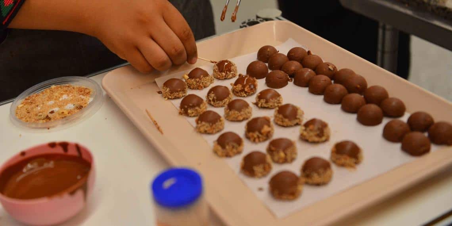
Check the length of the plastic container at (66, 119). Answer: ~11.9 centimeters.
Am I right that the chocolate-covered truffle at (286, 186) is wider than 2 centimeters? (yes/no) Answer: Yes.
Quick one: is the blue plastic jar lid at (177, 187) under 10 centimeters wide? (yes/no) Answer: Yes.
